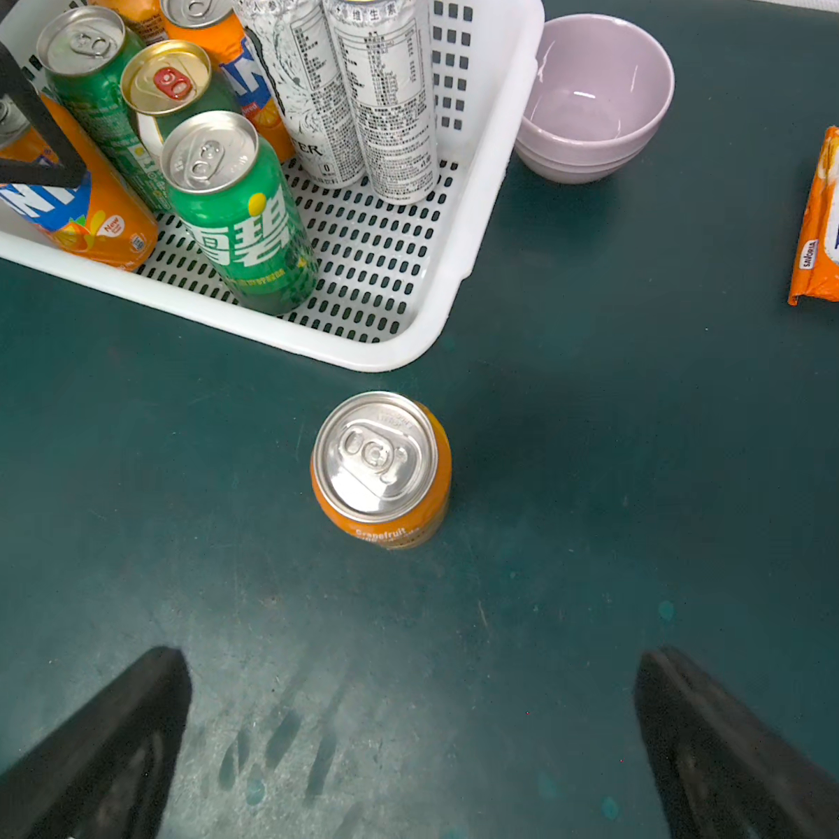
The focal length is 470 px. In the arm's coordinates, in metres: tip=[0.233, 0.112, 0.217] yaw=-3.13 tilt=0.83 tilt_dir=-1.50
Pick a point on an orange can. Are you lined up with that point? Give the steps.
Orange can: at (382, 461)
Spot straight below the gripper: (424, 629)
Error right in the picture: about -0.015 m
Error up in the picture: about 0.067 m
Picture right, in the arm's axes = (cos(yaw), sin(yaw)) = (cos(-3.13), sin(-3.13)) = (-1.000, -0.012)
Picture up, in the arm's axes = (-sin(yaw), cos(yaw)) = (0.012, -1.000)
Move = error right * picture right + error up * picture up = -0.015 * (-1.000, -0.012) + 0.067 * (0.012, -1.000) = (0.016, -0.067) m
Goal = tip + move = (0.233, 0.112) + (0.016, -0.067) = (0.249, 0.045) m
Length of the move = sqrt(0.016^2 + (-0.067)^2) = 0.069 m
Lined up (within 0.02 m)? 0.069 >= 0.02, so no
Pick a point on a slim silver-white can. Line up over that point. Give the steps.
Slim silver-white can: at (382, 30)
Spot straight below the gripper: (424, 629)
Error right in the picture: about -0.018 m
Error up in the picture: about 0.278 m
Picture right, in the arm's axes = (cos(yaw), sin(yaw)) = (cos(-3.13), sin(-3.13)) = (-1.000, -0.012)
Picture up, in the arm's axes = (-sin(yaw), cos(yaw)) = (0.012, -1.000)
Move = error right * picture right + error up * picture up = -0.018 * (-1.000, -0.012) + 0.278 * (0.012, -1.000) = (0.021, -0.278) m
Goal = tip + move = (0.233, 0.112) + (0.021, -0.278) = (0.254, -0.166) m
Length of the move = sqrt(0.021^2 + (-0.278)^2) = 0.279 m
Lined up already (within 0.02 m)? 0.279 >= 0.02, so no
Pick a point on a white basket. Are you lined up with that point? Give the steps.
White basket: at (396, 254)
Spot straight below the gripper: (424, 629)
Error right in the picture: about -0.020 m
Error up in the picture: about 0.252 m
Picture right, in the arm's axes = (cos(yaw), sin(yaw)) = (cos(-3.13), sin(-3.13)) = (-1.000, -0.012)
Picture up, in the arm's axes = (-sin(yaw), cos(yaw)) = (0.012, -1.000)
Move = error right * picture right + error up * picture up = -0.020 * (-1.000, -0.012) + 0.252 * (0.012, -1.000) = (0.023, -0.252) m
Goal = tip + move = (0.233, 0.112) + (0.023, -0.252) = (0.256, -0.140) m
Length of the move = sqrt(0.023^2 + (-0.252)^2) = 0.253 m
Lined up (within 0.02 m)? 0.253 >= 0.02, so no
